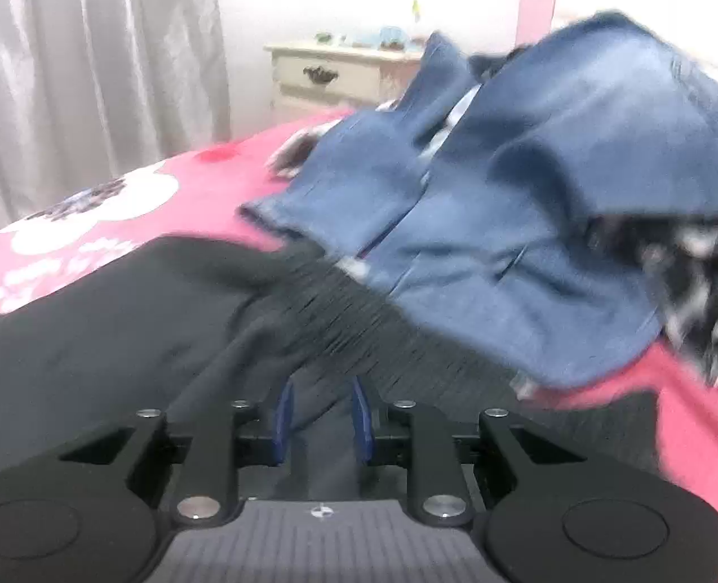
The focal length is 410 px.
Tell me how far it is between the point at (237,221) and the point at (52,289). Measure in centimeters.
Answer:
18 centimeters
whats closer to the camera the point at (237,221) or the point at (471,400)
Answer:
The point at (471,400)
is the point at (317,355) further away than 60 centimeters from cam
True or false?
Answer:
False
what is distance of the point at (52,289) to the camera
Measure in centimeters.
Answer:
29 centimeters
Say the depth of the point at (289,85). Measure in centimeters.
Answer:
123 centimeters
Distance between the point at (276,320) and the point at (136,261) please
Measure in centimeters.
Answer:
11 centimeters
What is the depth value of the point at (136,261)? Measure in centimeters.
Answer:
26 centimeters
